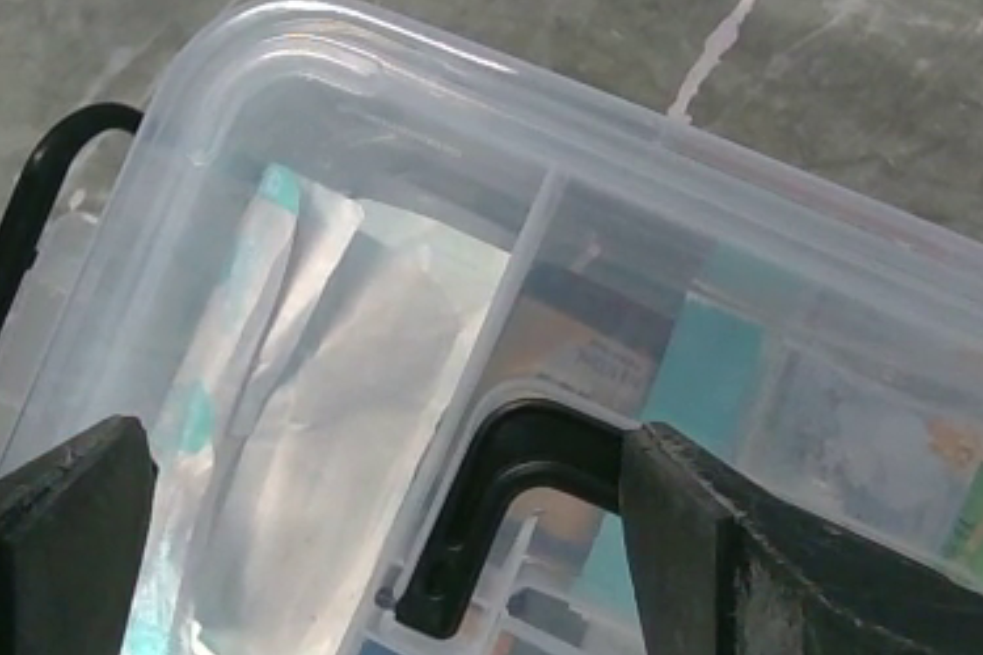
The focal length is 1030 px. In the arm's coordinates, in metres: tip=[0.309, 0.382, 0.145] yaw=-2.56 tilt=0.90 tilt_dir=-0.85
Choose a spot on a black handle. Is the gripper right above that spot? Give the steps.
Black handle: at (536, 444)
Going straight down, the gripper lands at: (414, 427)
Offset right in the picture ≈ 0.019 m
Offset up in the picture ≈ -0.002 m
Picture right, in the arm's axes = (cos(yaw), sin(yaw)) = (cos(-2.56), sin(-2.56)) = (-0.836, -0.549)
Picture up, in the arm's axes = (-sin(yaw), cos(yaw)) = (0.549, -0.836)
Move = offset right × picture right + offset up × picture up = 0.019 × (-0.836, -0.549) + (-0.002) × (0.549, -0.836) = (-0.017, -0.009) m
Target = tip + move = (0.309, 0.382) + (-0.017, -0.009) = (0.292, 0.373) m
Distance to move = √((-0.017)² + (-0.009)²) = 0.019 m
Lined up (within 0.02 m)? 0.019 < 0.02, so yes
